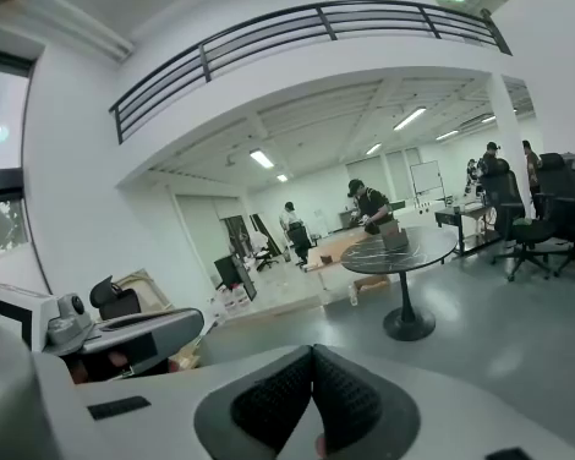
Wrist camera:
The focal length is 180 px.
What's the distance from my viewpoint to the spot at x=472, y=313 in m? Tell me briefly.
Somewhere near 0.95 m.
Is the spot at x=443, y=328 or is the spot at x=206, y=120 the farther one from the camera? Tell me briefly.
It's the spot at x=206, y=120.
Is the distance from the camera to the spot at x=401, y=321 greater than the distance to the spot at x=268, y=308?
nope
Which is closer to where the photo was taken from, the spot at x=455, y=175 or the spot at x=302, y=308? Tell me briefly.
I'd say the spot at x=302, y=308.
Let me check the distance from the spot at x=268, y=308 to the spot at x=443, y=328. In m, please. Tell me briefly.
Roughly 2.54 m in a straight line.
